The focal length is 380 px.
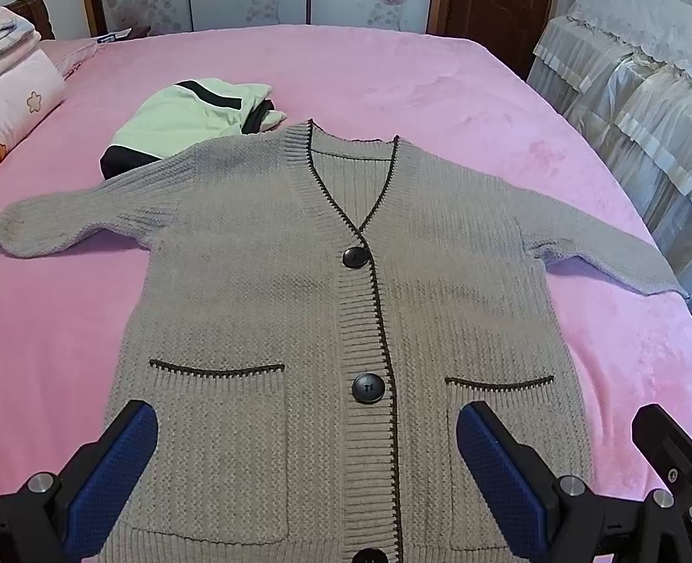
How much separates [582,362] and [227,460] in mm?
409

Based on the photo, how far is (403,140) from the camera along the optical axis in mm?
613

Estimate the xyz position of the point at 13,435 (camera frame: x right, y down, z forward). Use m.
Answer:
(-0.343, 0.159, 0.250)

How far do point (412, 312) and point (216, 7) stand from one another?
2.212 metres

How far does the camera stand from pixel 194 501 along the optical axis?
0.254 m

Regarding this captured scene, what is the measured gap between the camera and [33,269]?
39.2 cm

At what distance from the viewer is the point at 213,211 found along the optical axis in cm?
47.4

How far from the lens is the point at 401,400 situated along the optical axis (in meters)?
0.336

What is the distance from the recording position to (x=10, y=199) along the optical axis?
49.0 cm

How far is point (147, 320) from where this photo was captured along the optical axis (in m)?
0.360

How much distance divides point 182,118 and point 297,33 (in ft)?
2.882

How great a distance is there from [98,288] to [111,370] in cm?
12.2

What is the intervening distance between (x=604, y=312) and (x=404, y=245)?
30.5cm

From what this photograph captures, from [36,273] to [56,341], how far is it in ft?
0.449

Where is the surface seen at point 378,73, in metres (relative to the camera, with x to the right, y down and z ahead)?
(0.101, -0.572, 0.921)

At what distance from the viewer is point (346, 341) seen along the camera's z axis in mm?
369

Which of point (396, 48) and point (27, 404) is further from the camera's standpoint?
point (396, 48)

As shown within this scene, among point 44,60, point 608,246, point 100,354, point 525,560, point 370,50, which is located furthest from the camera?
point 370,50

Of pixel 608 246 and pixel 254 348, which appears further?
pixel 608 246

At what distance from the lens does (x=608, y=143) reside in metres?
1.125

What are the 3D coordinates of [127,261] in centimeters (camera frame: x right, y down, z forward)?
(-27.4, -2.9, 41.7)

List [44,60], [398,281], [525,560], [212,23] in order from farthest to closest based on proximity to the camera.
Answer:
[212,23], [44,60], [398,281], [525,560]

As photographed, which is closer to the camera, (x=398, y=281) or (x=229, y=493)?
(x=229, y=493)
